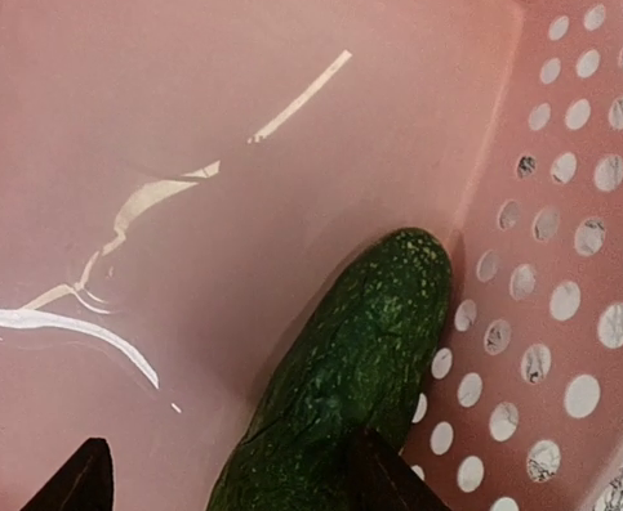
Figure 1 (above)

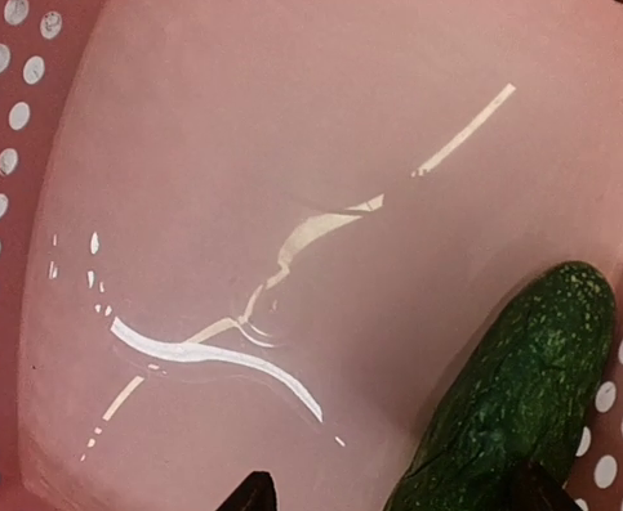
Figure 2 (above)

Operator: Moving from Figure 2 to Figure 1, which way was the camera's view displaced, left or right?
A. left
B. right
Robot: B.
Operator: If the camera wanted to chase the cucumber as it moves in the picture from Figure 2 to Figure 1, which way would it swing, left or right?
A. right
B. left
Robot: B.
